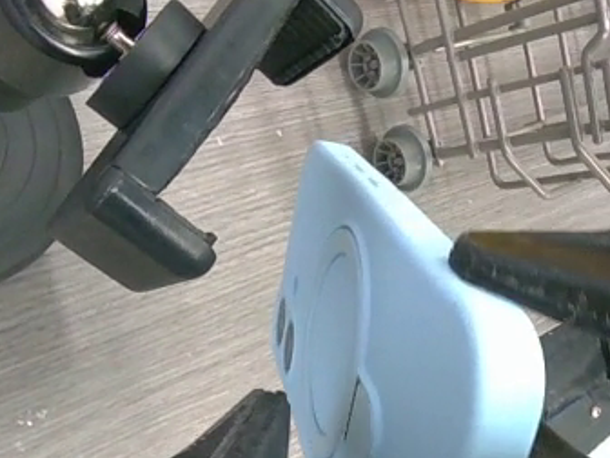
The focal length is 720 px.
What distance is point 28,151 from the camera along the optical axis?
29.1 cm

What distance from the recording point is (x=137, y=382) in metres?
0.32

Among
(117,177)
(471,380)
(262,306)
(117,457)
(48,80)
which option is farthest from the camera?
(262,306)

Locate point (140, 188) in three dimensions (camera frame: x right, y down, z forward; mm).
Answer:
(-28, -7, 128)

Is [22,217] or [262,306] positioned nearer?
[22,217]

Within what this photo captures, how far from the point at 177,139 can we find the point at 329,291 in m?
0.05

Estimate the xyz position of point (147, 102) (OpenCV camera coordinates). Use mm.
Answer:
(-29, -23, 140)

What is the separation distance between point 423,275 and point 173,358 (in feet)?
0.77

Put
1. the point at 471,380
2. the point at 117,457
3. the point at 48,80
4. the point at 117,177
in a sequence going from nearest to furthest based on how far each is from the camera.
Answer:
the point at 471,380 → the point at 117,177 → the point at 48,80 → the point at 117,457

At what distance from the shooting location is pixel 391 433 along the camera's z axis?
118 mm

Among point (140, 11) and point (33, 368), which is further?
point (33, 368)

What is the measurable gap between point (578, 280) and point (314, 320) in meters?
0.08

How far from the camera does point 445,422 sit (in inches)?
4.00

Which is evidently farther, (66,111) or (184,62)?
(66,111)

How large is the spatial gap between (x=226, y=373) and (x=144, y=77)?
0.750ft

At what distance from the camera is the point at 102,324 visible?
0.32 m

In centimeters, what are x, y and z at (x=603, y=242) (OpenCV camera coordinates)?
(5.2, 0.2, 11.9)

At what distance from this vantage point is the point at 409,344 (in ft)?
0.38

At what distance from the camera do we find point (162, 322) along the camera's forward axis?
33.1 cm

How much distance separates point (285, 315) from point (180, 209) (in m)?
0.16

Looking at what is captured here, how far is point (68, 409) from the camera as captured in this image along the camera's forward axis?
30.4cm

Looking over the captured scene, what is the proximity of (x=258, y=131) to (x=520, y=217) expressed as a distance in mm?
205

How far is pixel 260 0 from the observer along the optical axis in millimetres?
145
